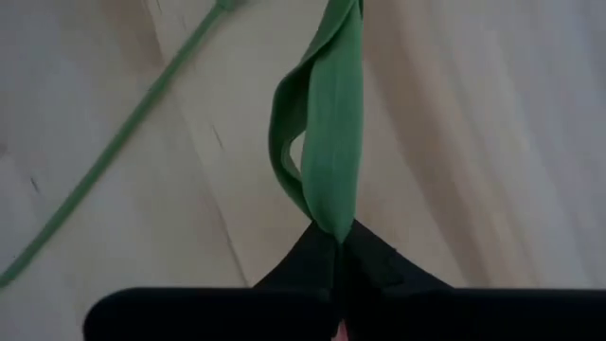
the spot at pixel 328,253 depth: 7.2 centimeters
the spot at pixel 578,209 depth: 19.0 centimeters
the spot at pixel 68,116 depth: 16.2 centimeters
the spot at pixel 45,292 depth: 16.0 centimeters
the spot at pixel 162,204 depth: 16.6 centimeters
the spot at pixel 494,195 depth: 18.4 centimeters
